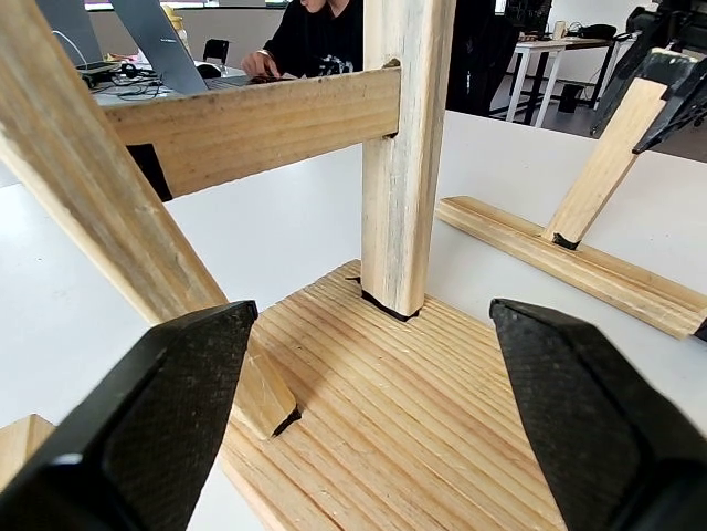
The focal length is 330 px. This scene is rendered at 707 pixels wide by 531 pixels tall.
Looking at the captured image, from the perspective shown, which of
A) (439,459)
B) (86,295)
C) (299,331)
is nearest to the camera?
(439,459)

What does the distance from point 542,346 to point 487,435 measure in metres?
0.086

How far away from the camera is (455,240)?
309mm

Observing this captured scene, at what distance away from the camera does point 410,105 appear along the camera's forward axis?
142mm

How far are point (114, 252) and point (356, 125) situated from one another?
3.77 inches

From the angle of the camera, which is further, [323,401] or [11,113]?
[323,401]

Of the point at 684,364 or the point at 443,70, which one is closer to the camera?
the point at 443,70

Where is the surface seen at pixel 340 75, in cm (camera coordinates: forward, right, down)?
(12.2, -0.8, -7.6)

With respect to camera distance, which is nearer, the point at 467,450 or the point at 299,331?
the point at 467,450

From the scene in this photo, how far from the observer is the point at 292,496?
122 millimetres

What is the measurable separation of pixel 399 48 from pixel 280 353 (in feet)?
0.485

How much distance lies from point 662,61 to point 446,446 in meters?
0.245

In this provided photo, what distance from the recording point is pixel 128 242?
0.080m

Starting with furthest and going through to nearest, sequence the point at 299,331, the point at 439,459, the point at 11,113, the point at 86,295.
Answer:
the point at 86,295 > the point at 299,331 > the point at 439,459 > the point at 11,113

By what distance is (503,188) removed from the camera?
397 mm

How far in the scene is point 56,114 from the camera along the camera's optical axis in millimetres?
65

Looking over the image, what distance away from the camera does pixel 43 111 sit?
0.208ft

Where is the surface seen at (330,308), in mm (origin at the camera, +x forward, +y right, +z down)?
(197, -19, 13)

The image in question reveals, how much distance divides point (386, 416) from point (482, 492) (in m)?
0.045

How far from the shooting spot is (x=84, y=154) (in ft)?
0.229

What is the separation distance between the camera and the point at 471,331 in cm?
18.6

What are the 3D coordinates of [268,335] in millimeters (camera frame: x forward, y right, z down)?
(181, -51, 27)

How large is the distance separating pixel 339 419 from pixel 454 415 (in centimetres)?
5.0
